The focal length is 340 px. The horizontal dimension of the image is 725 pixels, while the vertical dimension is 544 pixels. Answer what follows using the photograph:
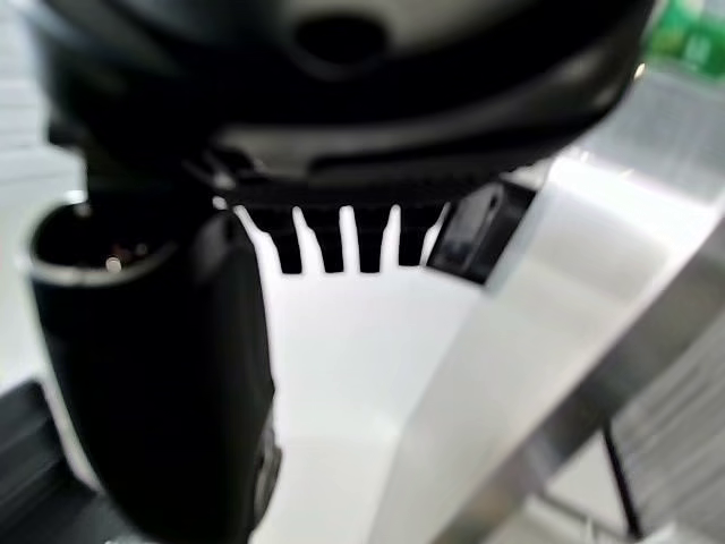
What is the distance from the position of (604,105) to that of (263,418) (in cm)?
10.2

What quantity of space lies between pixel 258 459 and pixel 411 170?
0.257ft

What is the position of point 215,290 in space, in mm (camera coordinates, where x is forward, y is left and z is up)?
(66, 28, -1)

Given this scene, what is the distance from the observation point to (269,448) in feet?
0.307

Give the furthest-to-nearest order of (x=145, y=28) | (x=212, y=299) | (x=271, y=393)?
(x=271, y=393) > (x=212, y=299) > (x=145, y=28)

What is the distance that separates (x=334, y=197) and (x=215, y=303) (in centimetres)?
3.2

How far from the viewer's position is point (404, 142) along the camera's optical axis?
6.1 centimetres

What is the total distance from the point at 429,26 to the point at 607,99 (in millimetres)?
42

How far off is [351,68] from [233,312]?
0.050 metres

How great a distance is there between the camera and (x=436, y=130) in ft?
0.201

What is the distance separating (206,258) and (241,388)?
1.27 inches

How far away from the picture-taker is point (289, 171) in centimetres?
6.1

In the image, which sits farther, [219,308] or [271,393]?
[271,393]

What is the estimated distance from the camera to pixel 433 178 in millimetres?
69

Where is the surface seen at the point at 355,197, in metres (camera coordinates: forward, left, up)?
(0.073, 0.001, 0.018)

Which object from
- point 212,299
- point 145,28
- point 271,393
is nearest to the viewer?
point 145,28

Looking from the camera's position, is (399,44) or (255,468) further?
(255,468)

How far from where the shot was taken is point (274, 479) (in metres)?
0.104

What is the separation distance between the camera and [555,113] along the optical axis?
6.0 centimetres

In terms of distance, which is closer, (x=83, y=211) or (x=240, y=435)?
(x=83, y=211)

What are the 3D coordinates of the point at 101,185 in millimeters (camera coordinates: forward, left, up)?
(57, 43, 16)

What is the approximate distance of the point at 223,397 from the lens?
0.075 metres

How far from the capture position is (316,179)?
0.064 metres
